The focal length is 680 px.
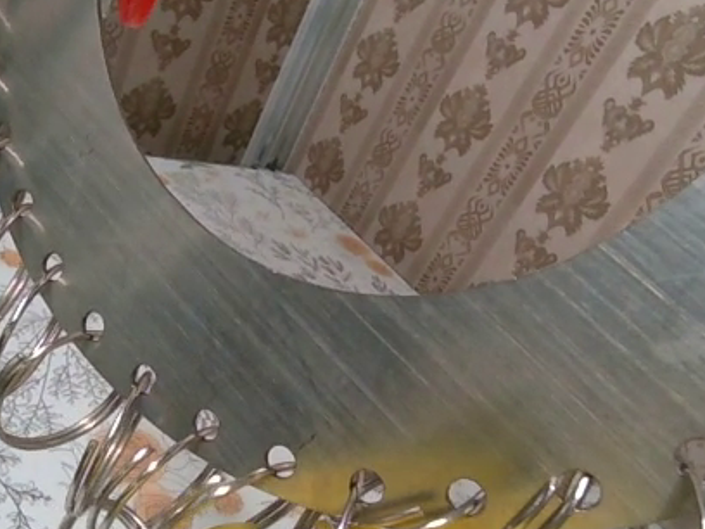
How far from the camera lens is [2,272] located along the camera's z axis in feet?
1.276

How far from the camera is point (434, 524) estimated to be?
76mm

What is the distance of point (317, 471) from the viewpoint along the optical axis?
3.18 inches

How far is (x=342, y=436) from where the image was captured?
0.259ft

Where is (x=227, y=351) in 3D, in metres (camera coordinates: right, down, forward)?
(-0.016, 0.011, 0.084)

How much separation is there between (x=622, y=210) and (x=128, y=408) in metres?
0.578

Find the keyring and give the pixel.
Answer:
[413,348]

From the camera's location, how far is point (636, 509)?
68mm

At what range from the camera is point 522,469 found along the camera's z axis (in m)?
0.072

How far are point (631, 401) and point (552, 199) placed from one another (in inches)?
23.64

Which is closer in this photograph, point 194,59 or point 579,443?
point 579,443

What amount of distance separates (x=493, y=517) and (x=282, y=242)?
582mm

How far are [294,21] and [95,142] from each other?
29.76 inches

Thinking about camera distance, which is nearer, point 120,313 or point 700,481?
point 700,481

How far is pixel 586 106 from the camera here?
62.4 centimetres

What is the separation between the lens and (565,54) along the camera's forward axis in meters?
0.639

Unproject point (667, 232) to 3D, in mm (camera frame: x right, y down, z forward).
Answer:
(29, -3, 66)
